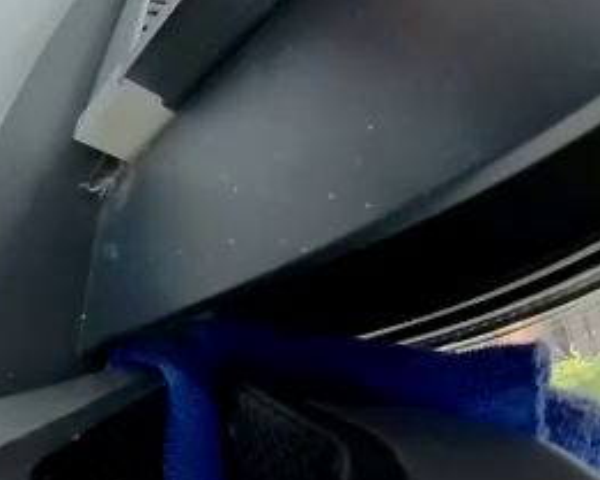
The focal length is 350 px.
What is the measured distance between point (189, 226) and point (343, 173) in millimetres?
40

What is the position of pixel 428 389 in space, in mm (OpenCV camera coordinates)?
(35, 39, 92)

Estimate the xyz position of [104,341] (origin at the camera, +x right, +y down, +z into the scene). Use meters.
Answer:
(-0.059, 0.034, 0.096)

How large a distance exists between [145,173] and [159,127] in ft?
0.064

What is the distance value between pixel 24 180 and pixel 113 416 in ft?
0.279

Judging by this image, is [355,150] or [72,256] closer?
[355,150]

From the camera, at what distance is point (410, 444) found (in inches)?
2.81

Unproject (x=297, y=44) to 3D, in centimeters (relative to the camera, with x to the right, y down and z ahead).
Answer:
(0.1, -4.5, 7.4)

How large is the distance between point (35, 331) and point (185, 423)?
5.3 cm

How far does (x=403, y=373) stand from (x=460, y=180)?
0.224ft

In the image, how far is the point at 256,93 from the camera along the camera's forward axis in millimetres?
78

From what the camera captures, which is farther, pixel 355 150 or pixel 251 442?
pixel 251 442

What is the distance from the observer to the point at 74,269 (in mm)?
100

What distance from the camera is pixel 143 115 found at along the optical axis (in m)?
0.108

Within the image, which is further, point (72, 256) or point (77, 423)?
point (72, 256)

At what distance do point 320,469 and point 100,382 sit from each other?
62mm

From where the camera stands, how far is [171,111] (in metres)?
0.108

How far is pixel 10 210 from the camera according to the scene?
86 millimetres

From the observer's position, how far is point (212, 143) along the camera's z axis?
3.28 inches

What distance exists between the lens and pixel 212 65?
0.318 ft

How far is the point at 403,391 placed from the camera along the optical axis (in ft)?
0.308
